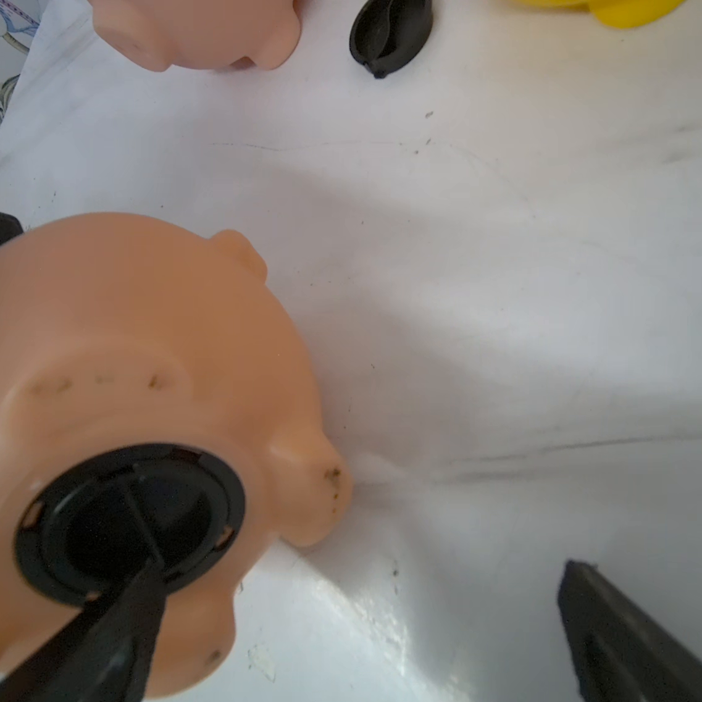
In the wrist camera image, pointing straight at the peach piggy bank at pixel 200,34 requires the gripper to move up.
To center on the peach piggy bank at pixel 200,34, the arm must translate left.
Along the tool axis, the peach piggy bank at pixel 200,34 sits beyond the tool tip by 0.149 metres.
